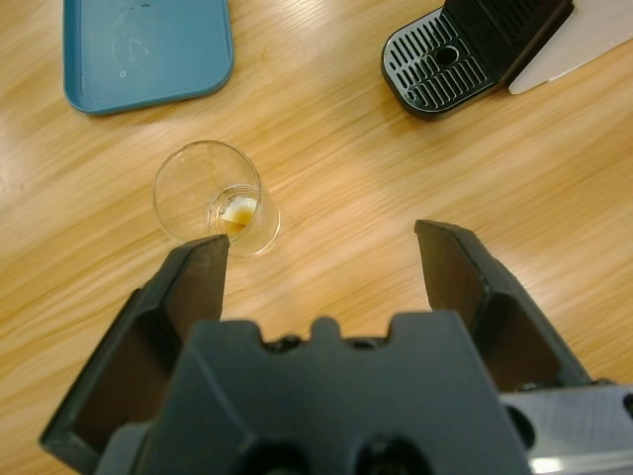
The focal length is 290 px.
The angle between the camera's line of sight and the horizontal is 81 deg.
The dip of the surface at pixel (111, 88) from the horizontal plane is 1 deg.
